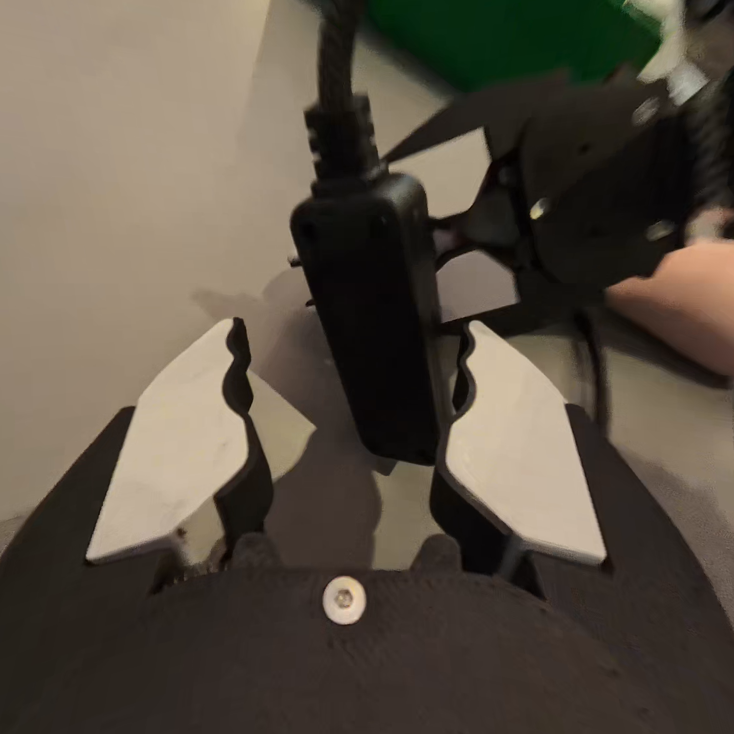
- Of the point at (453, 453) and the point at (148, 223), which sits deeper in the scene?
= point at (148, 223)
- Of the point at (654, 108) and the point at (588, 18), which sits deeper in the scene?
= point at (588, 18)
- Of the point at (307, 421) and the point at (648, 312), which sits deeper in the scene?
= point at (648, 312)
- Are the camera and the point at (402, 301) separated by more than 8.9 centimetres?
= yes
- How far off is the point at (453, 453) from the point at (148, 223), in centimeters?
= 18.7
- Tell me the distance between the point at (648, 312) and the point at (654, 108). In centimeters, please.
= 18.8
